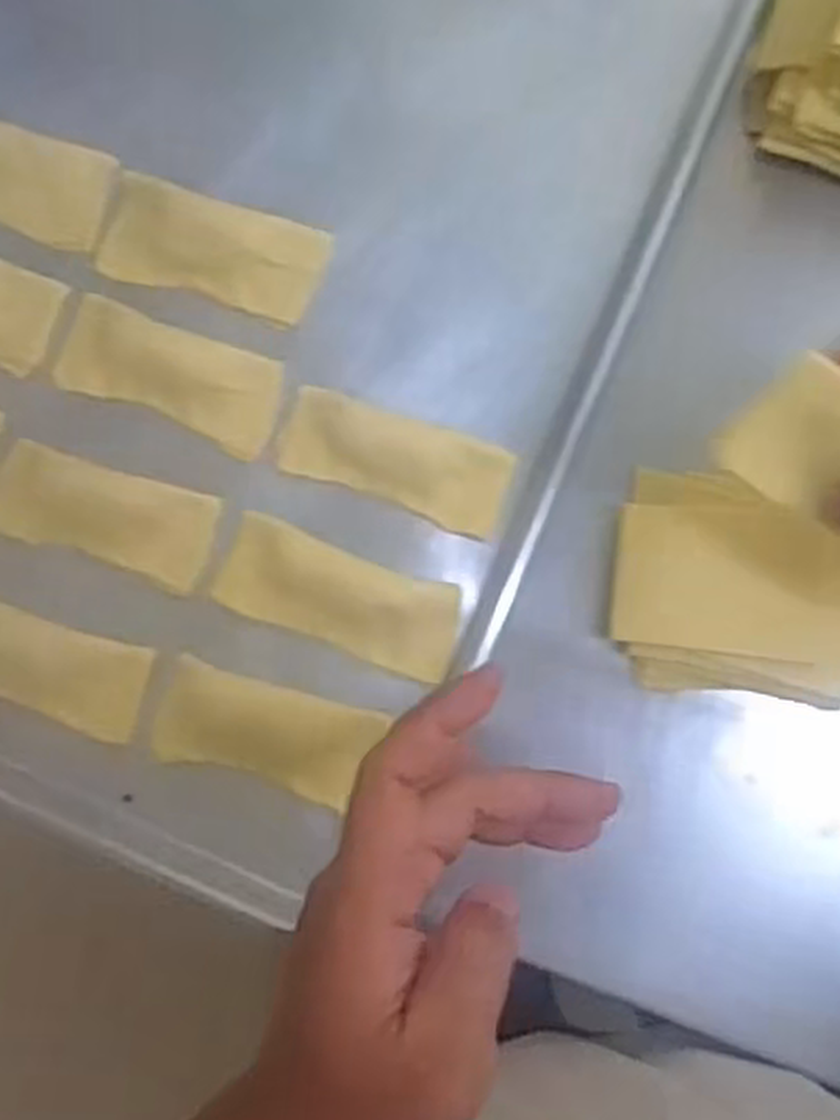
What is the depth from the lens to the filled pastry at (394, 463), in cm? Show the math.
Opposite edges: (284, 421), (506, 503)
Actual size across the line of sight ~ 11.0 cm
Size in pixels = sqrt((506 - 284)**2 + (503 - 421)**2) = 237 px
Focal length ~ 1110 px
Distance from the camera = focal length * actual size / size in pixels = 1110 * 11.0 / 237 = 51.5 cm
